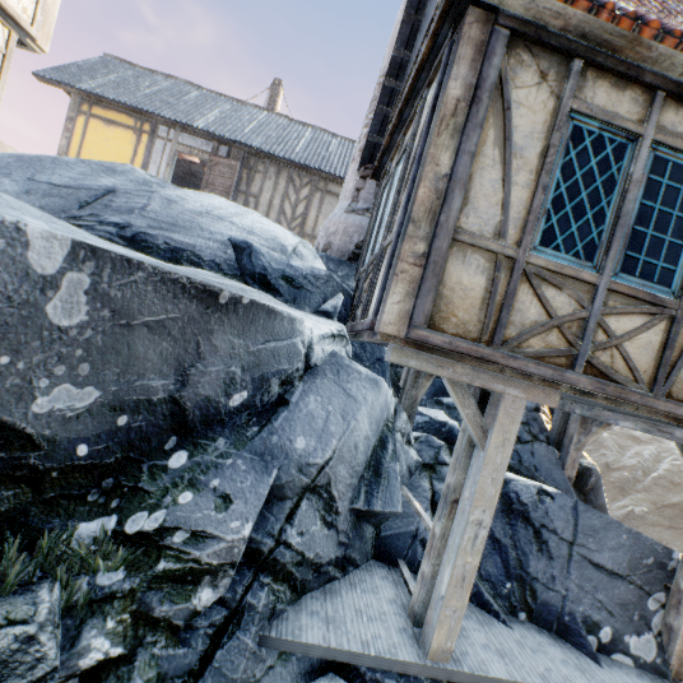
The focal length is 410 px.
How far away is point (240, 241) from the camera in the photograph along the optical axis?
546 cm

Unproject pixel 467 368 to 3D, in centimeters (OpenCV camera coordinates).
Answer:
(122, 28, 395)

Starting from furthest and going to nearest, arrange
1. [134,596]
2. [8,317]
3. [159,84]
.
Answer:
[159,84] → [134,596] → [8,317]

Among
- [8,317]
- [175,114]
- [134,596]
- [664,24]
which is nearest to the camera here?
[8,317]

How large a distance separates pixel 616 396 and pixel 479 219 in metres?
2.16

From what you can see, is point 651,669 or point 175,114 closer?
point 651,669

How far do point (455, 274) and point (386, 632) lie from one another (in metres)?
3.80

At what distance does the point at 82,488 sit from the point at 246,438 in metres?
1.37

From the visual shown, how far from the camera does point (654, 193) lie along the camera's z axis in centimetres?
396

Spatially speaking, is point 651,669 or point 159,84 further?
point 159,84

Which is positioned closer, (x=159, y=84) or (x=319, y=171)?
(x=319, y=171)

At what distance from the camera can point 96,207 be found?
5.04 meters

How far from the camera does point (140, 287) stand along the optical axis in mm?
2938

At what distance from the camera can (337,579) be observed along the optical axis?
4.92 metres

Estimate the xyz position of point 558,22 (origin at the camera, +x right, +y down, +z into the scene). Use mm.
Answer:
(1858, -2715, 3636)

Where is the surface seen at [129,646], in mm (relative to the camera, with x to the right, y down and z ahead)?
(-1630, 2348, 3015)

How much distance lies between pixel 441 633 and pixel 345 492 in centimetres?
169

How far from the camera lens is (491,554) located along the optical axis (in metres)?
5.65

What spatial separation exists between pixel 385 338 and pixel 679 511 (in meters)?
27.2

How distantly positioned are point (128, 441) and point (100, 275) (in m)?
1.35

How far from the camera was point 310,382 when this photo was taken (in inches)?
183

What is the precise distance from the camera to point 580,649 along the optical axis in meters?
4.77

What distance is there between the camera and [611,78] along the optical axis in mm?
3913
